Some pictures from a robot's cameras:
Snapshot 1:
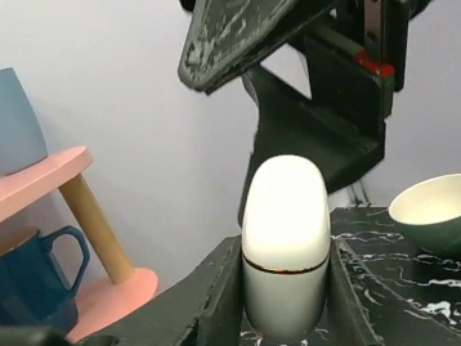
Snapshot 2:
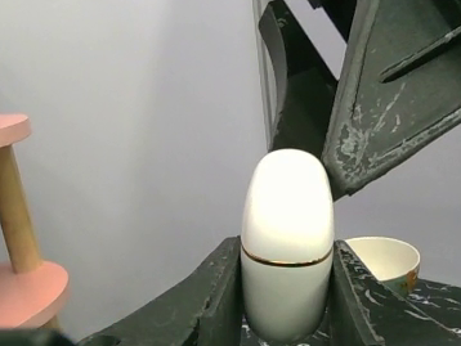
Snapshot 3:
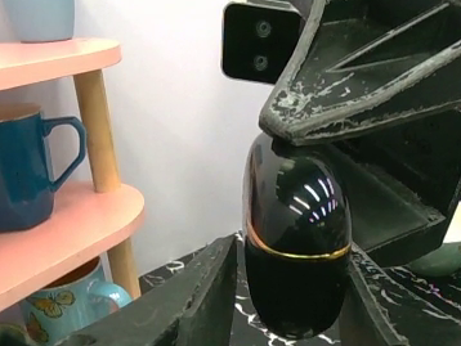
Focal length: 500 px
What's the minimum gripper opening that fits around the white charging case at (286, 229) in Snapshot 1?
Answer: 2.1 cm
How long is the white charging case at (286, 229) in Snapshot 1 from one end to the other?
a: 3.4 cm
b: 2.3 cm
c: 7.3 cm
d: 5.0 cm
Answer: d
